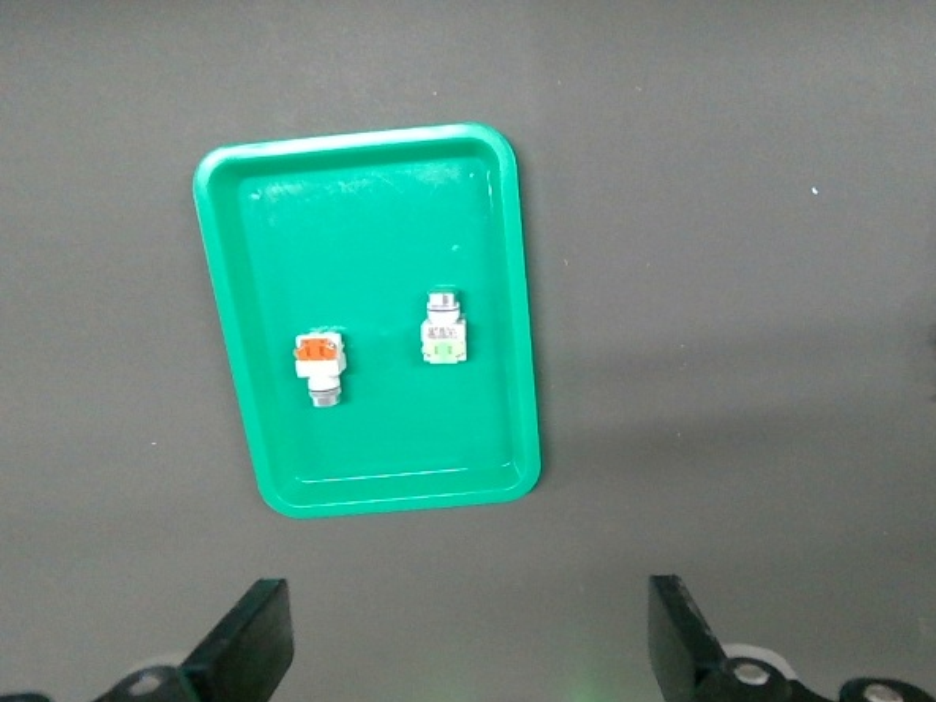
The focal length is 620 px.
The tray at pixel [362, 206] - up or down from the gripper axis in the wrist image?
Up

How far ahead of your fingertips is the tray at pixel [362, 206], counting only the way the gripper faces?
~37.6 centimeters

How far is the tray at pixel [362, 206] displaced sideways from the gripper fingers?
11.7 centimeters left

